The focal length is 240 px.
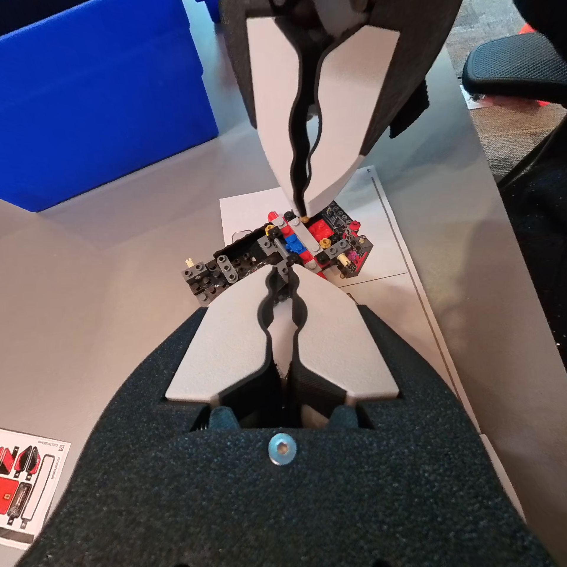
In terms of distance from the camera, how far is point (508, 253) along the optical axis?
0.518ft

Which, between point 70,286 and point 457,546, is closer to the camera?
point 457,546

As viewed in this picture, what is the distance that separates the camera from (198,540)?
1.53 inches

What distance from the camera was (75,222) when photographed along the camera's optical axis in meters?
0.211

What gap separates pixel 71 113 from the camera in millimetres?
162

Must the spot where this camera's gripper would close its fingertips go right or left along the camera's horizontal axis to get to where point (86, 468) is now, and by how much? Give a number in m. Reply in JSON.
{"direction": "left", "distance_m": 0.042}

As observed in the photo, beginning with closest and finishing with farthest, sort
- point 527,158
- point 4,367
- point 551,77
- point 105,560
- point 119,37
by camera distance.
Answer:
point 105,560 < point 119,37 < point 4,367 < point 551,77 < point 527,158

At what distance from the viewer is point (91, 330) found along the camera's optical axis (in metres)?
0.175

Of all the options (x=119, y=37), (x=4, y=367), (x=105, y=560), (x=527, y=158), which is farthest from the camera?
(x=527, y=158)

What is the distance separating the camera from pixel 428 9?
0.075 m

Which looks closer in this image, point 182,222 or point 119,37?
point 119,37

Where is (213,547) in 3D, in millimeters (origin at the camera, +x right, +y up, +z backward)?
(-11, -42, -38)

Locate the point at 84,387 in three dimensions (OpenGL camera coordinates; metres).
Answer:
(-0.135, -0.071, -0.162)

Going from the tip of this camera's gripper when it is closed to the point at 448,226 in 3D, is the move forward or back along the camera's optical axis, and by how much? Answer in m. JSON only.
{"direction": "forward", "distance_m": 0.025}

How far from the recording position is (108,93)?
0.161 meters

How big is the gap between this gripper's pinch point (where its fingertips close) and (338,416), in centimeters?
9.6

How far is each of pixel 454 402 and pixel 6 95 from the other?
265 mm

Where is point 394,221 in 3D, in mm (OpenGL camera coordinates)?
(81, 45, -173)

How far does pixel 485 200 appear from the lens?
0.565 ft

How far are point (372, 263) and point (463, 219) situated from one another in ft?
0.242

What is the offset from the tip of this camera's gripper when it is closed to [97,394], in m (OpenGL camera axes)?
(-0.124, -0.083, -0.015)

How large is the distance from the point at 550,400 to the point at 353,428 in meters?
0.154

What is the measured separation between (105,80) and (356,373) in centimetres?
22.5

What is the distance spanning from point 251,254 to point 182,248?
60 mm

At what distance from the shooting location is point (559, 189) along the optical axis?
0.591 ft

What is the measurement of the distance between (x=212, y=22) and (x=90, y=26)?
0.783ft

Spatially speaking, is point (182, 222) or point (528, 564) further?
point (182, 222)
